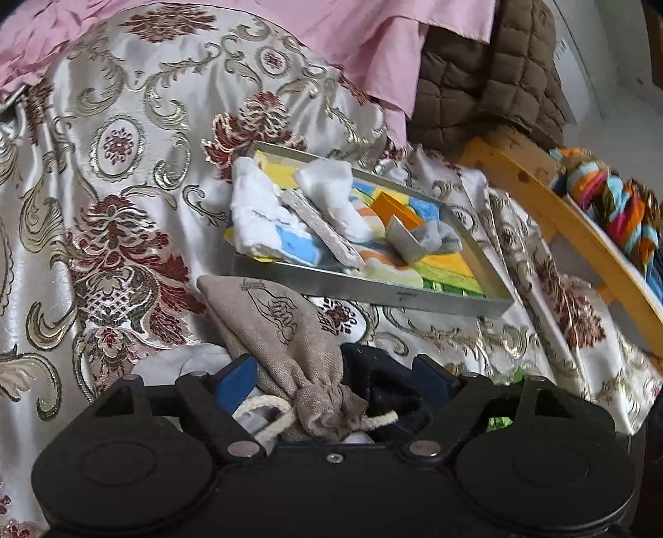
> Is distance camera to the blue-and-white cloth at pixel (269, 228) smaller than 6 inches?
no
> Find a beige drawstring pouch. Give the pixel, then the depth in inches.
(281, 331), 6.9 inches
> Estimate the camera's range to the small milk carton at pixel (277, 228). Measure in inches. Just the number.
not in the image
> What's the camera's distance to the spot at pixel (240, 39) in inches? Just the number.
14.5
